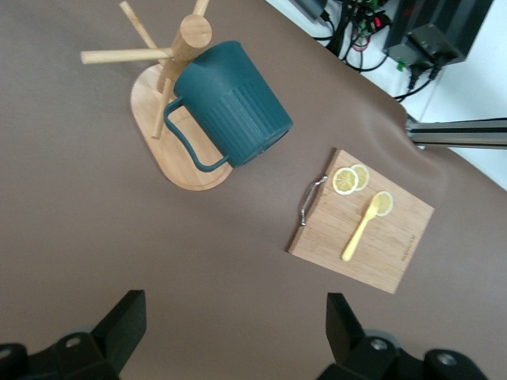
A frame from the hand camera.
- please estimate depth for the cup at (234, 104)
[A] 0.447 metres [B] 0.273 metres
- B
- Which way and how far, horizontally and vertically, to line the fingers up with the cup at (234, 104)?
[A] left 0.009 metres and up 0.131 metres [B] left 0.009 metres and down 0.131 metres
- A
